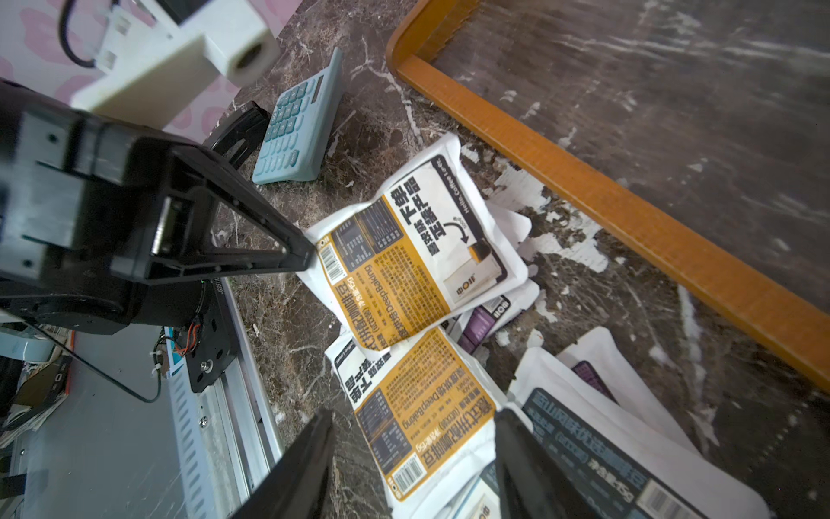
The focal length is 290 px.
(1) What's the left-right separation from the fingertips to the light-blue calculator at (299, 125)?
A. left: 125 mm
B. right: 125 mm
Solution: A.
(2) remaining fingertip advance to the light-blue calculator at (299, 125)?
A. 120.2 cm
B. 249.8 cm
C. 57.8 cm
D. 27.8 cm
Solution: D.
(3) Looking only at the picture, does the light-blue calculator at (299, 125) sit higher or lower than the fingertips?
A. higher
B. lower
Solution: A.
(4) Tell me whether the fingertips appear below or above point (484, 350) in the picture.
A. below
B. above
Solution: A.
